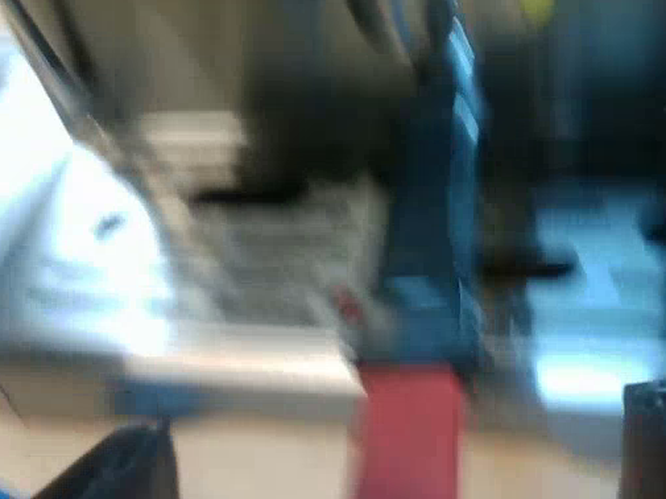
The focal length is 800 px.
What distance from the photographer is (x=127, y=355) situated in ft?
0.994

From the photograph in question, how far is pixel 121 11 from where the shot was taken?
325mm

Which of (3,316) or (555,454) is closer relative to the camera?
(555,454)

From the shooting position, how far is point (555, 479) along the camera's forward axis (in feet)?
0.942

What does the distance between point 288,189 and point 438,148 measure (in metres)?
0.150

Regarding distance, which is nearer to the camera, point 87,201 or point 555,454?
point 555,454

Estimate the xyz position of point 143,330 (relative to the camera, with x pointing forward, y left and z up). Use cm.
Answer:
(30.6, 7.1, -3.1)

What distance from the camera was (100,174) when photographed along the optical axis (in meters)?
0.364

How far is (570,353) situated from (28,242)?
0.230 meters

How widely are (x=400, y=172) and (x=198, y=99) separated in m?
0.190

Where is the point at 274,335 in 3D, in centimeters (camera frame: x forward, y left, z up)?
(29.0, 2.1, -3.1)

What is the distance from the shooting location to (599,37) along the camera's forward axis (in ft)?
0.946

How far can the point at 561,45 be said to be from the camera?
0.294 metres

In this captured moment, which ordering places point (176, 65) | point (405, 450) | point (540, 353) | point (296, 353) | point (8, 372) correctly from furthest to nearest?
point (176, 65), point (8, 372), point (296, 353), point (540, 353), point (405, 450)

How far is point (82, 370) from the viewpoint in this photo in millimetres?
307

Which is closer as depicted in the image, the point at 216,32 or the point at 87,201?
the point at 216,32

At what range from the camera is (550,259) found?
279 millimetres

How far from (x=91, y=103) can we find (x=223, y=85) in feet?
0.217

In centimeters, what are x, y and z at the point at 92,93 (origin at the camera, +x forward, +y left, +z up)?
(36.6, 10.5, 6.8)

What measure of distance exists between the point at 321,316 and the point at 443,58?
11.3cm

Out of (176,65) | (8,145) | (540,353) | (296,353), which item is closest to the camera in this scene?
(540,353)

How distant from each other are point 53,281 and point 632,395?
27.5cm

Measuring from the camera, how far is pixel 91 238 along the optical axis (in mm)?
341
